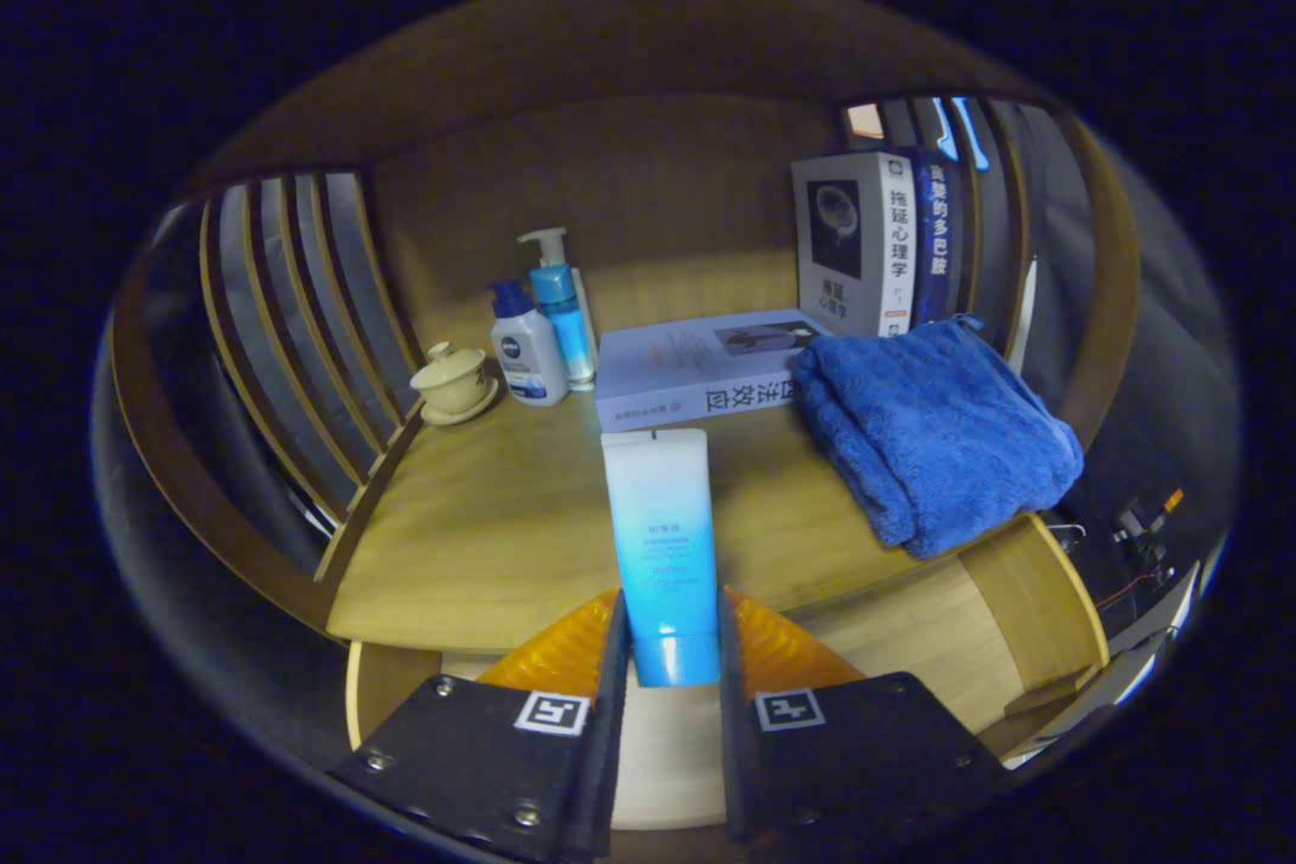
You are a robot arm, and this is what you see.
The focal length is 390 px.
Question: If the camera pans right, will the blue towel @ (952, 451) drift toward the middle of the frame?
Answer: yes

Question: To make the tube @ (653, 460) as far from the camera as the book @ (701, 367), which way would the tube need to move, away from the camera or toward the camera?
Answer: away from the camera

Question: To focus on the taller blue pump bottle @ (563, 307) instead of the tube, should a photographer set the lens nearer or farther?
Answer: farther

